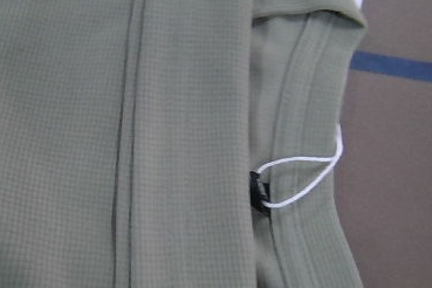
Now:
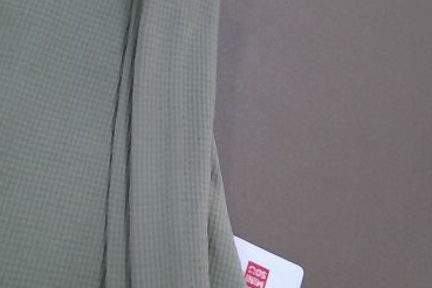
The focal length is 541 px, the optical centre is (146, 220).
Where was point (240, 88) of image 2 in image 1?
out of view
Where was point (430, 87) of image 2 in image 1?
out of view
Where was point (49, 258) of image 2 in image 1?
out of view
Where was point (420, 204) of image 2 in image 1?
out of view
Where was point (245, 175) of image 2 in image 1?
out of view
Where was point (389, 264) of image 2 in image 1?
out of view
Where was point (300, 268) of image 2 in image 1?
out of view
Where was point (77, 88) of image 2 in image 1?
out of view
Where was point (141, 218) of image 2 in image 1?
out of view
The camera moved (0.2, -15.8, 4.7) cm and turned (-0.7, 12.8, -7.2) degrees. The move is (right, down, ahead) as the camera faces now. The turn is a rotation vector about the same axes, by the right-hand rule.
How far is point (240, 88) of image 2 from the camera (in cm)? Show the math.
Match in image 1: out of view, so can't triangulate
Depth: about 24.9 cm
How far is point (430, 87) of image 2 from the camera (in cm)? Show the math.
Match in image 1: out of view, so can't triangulate
Depth: about 29.2 cm
